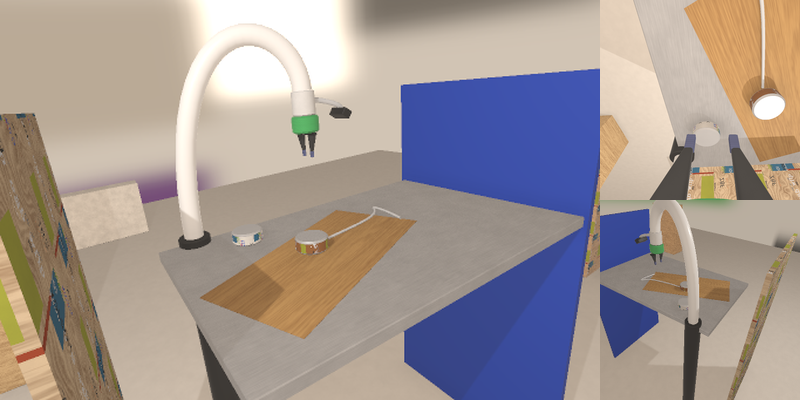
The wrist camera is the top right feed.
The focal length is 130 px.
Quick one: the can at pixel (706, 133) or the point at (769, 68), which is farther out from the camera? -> The can at pixel (706, 133) is farther.
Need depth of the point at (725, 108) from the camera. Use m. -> That's 0.377 m.
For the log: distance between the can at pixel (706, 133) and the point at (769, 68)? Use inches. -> Best guess: 9.6 in.
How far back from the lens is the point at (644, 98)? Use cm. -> I'd say 151.0 cm.
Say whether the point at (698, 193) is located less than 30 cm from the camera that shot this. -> No.
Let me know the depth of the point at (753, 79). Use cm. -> 31.9 cm or so.
